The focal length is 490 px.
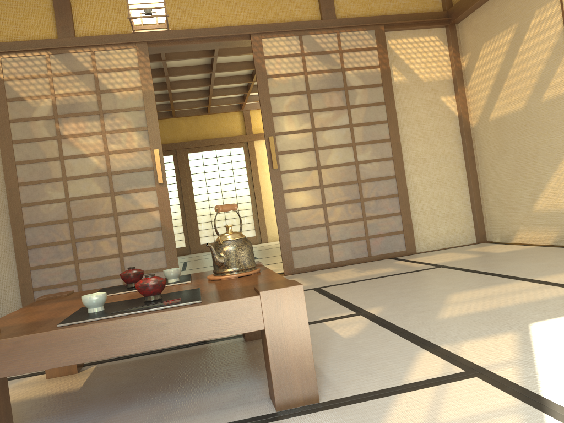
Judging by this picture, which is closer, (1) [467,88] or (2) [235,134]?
(1) [467,88]

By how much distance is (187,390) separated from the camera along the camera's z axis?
1.70 meters

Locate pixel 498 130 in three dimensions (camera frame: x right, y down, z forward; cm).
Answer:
(202, -76, 456)

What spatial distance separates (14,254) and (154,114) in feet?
5.61

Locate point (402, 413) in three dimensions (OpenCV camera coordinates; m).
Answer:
(0.32, 0.53, 1.28)

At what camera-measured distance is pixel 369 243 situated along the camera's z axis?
4670mm

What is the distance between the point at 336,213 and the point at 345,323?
235 cm

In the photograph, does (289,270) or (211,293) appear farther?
(289,270)

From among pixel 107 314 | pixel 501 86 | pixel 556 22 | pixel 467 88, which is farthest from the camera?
pixel 467 88

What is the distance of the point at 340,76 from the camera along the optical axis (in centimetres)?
468

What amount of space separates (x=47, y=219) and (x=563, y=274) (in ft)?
12.7

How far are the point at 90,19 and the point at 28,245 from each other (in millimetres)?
2075

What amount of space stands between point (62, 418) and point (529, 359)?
4.98 feet

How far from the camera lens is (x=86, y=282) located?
4.21 meters

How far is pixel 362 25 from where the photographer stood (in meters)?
4.70

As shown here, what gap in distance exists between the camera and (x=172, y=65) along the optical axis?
7417 millimetres

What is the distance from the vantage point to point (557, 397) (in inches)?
49.1

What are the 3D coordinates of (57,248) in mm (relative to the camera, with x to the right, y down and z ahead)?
(-1922, 314, 4182)

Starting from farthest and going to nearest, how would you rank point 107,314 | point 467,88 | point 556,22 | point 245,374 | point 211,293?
point 467,88 → point 556,22 → point 245,374 → point 211,293 → point 107,314

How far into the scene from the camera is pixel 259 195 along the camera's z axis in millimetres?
10522

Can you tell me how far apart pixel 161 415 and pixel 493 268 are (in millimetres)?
2541

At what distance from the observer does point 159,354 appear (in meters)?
2.25

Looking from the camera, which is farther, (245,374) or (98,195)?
(98,195)
